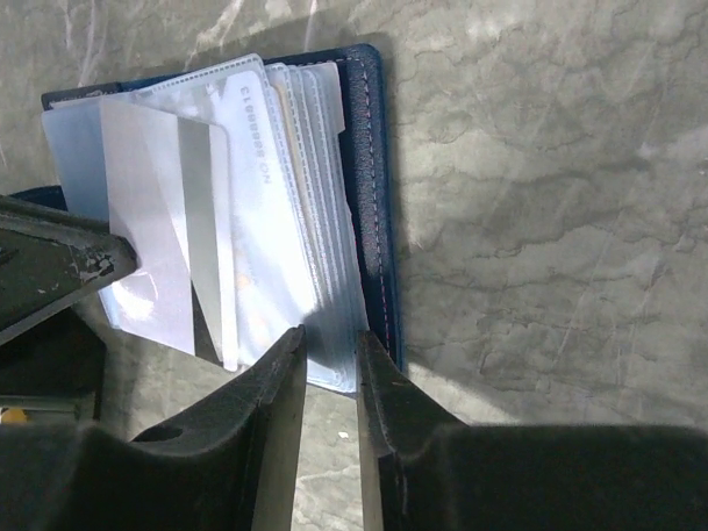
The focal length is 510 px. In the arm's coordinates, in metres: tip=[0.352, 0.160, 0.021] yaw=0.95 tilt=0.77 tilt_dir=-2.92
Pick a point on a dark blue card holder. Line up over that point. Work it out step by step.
Dark blue card holder: pixel (359, 58)
Going straight down, the gripper lands at: (330, 339)
Gap right in the picture ≈ 0.006 m
Gap up in the picture ≈ 0.076 m
Picture right, in the arm's axes = (cos(yaw), sin(yaw)) = (cos(0.95), sin(0.95)) = (0.582, 0.813)
Picture up, in the arm's axes = (-sin(yaw), cos(yaw)) = (-0.813, 0.582)
Move = gap right × picture right + gap up × picture up = 0.006 × (0.582, 0.813) + 0.076 × (-0.813, 0.582) = (-0.058, 0.049) m
Goal = tip + move = (0.352, 0.160) + (-0.058, 0.049) = (0.294, 0.209) m
Distance to move = √((-0.058)² + 0.049²) = 0.076 m
Lined up already (within 0.02 m)? 0.076 ≥ 0.02, so no
